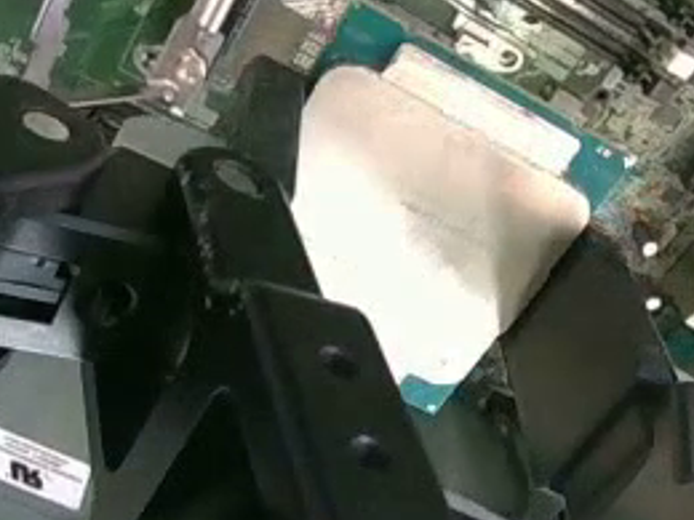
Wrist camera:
(1) When you look at this photo, can you tell me which of the two, the spot at pixel (436, 324) or the spot at pixel (292, 161), is positioned farther away from the camera that took it? Answer in JSON.
Solution: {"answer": "spot at pixel (436, 324)"}
(2) For the log: distance between the spot at pixel (273, 30) and the spot at pixel (222, 481)? [cm] A rough figure will do. Answer in JSON.
Solution: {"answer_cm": 25}
(3) Is the spot at pixel (471, 164) nearer the camera than the spot at pixel (222, 481), or is it the reverse? Answer in JSON.
Solution: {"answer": "spot at pixel (222, 481)"}
